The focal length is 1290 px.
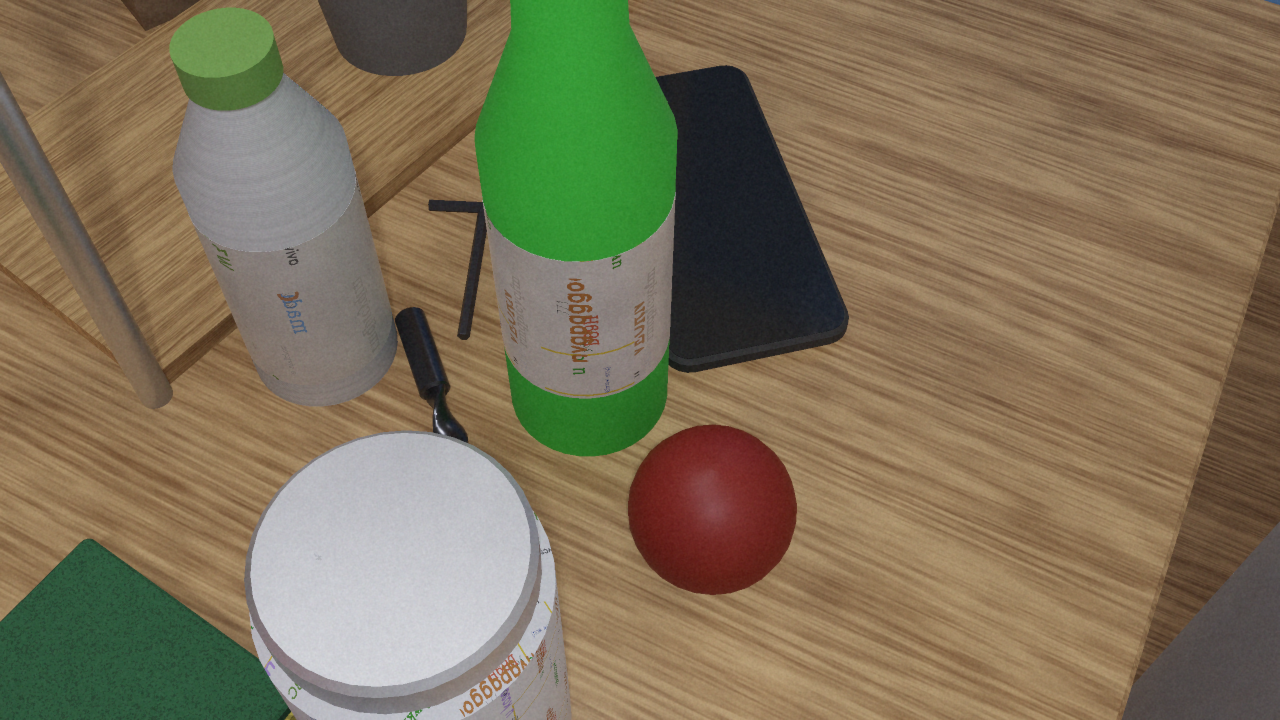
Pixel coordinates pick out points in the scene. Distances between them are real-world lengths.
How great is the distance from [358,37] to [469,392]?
0.175 m

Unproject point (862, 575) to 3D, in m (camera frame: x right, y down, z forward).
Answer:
(0.078, 0.075, 0.450)

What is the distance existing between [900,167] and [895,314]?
0.080m

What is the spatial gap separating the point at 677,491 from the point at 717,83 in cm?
23.7

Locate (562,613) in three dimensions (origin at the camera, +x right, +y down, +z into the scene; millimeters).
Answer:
(-27, 87, 442)

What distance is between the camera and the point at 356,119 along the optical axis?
561 millimetres

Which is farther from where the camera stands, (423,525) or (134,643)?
(134,643)

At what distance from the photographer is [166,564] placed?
452 millimetres

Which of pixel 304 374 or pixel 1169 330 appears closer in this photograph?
pixel 304 374

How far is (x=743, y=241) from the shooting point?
52.5 cm

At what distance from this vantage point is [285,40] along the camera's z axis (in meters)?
0.589

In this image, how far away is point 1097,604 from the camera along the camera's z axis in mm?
444

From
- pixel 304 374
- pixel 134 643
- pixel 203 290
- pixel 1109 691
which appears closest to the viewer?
pixel 134 643

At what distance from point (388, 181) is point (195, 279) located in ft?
0.289

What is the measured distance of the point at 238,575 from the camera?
0.449 meters

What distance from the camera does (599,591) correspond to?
44.7cm

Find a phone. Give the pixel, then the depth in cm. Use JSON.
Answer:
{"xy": [740, 234], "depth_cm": 52.7}

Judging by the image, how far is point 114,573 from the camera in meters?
0.407
